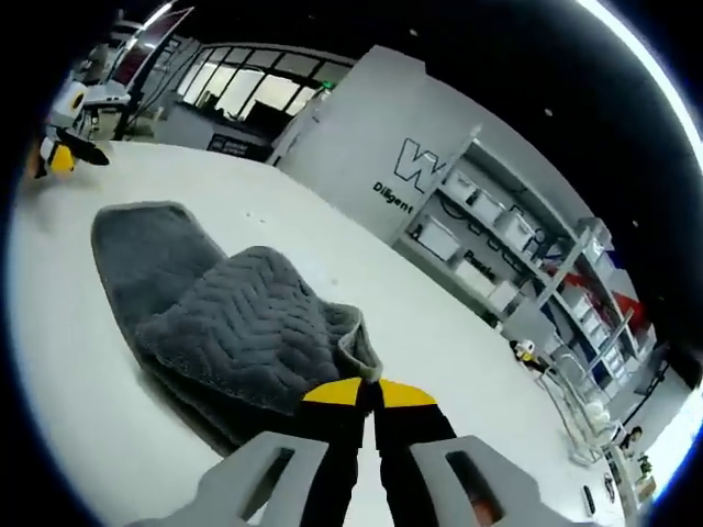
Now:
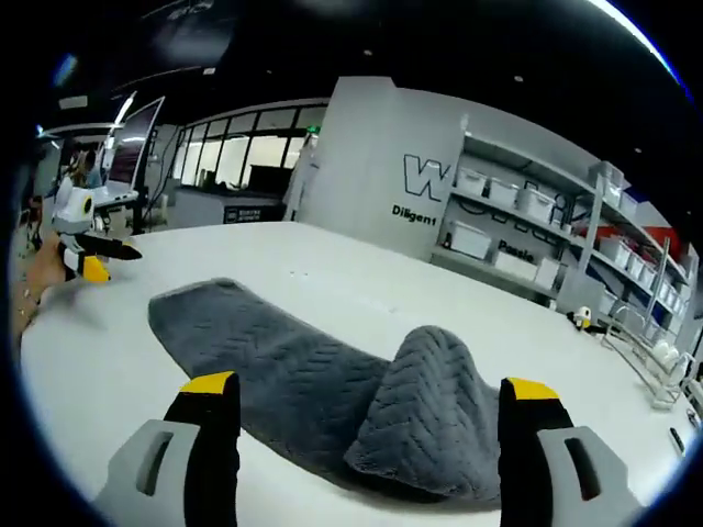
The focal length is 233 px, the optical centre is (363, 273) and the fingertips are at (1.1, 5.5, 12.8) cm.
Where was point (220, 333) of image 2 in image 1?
[151, 258]
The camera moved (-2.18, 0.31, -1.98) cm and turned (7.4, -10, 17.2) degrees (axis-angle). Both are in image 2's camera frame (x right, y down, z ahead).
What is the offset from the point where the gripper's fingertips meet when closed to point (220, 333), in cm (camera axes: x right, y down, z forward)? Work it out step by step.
In image 1: (151, 258)
Lens distortion: too large to triangulate
Depth ≈ 22.7 cm
Right of the camera ≈ -16.7 cm
Down from the camera ≈ 6.9 cm
Offset = (right, down, depth) − fingertips = (-16.7, 6.9, 22.7) − (1.1, 5.5, 12.8) = (-17.8, 1.4, 9.9) cm
If I closed now, would that point be between the fingertips? no
